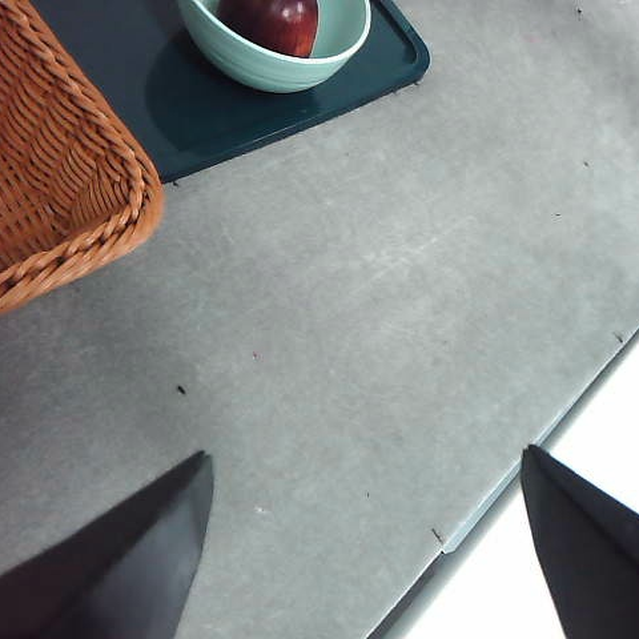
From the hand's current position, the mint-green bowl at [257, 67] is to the left.
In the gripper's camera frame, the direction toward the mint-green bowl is up.
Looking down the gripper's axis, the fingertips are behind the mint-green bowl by 26.9 cm.
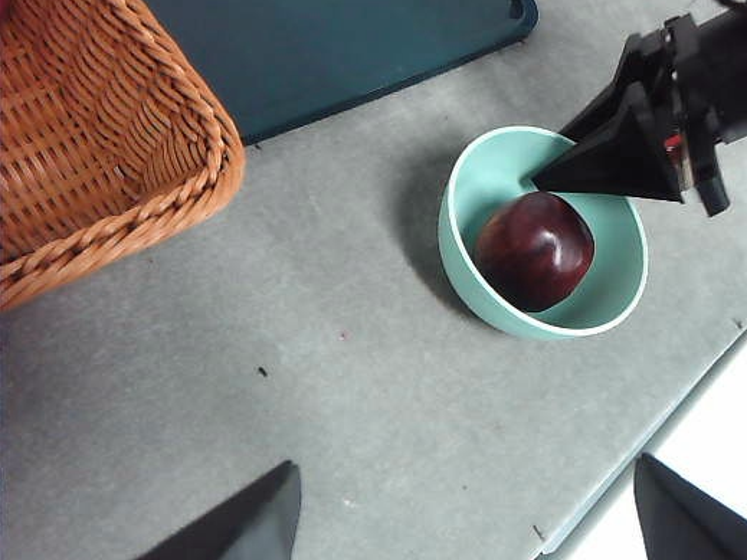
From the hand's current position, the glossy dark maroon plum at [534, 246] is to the right.
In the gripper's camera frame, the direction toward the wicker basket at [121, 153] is up.
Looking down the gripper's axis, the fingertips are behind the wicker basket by 19.7 cm.
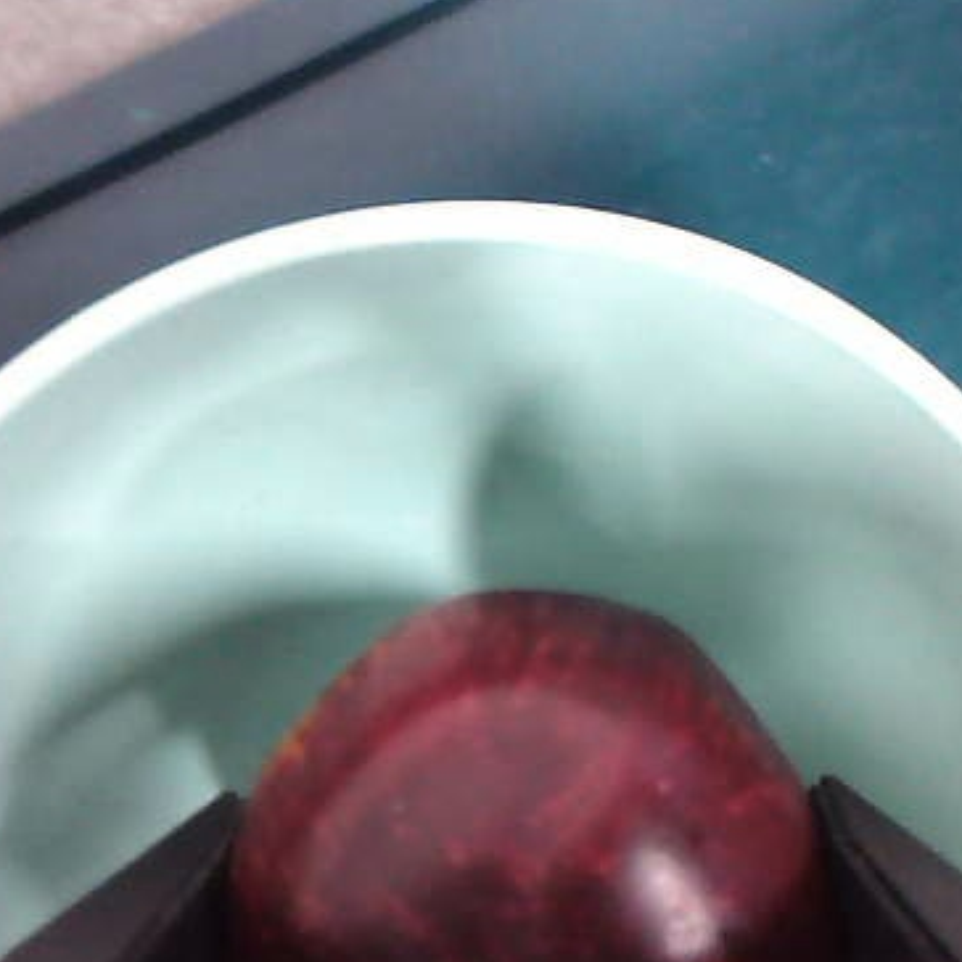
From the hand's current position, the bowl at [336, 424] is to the left.
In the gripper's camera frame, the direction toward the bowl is up.
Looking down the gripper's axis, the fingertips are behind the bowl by 2.6 cm.
